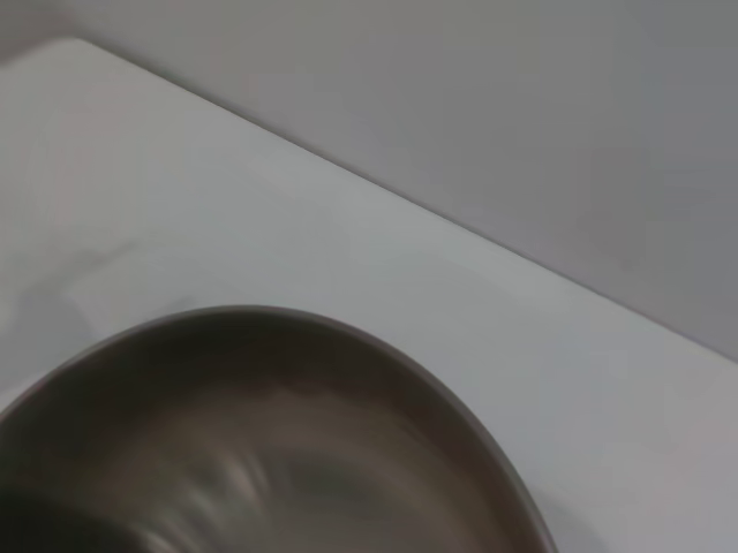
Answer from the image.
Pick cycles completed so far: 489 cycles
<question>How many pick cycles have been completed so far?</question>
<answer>So far, 489 pick cycles have been completed.</answer>
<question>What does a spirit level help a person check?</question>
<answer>It helps a person check whether a surface is perfectly horizontal or vertical.</answer>
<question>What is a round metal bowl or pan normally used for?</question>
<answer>Holding or preparing food</answer>
<question>Of the spot at pixel column 667, row 487 and the point at column 519, row 115, which is a longer way from the camera?</question>
<answer>the point at column 519, row 115</answer>
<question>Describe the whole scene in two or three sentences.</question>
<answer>A round, dark metallic bowl or pan, only partly in view, sits on a plain white surface. The straight edge of that surface runs diagonally across the picture, with a plain grey area beyond it. The image is somewhat blurry, and there are soft reflections inside the round object.</answer>
<question>What depth would a depth sensor at the camera report for the spot at pixel column 346, row 68? I need it in inches. Round it.</question>
<answer>approx. 18 inches</answer>
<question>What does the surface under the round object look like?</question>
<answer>It is a plain, smooth white surface with a straight edge and a rounded corner.</answer>
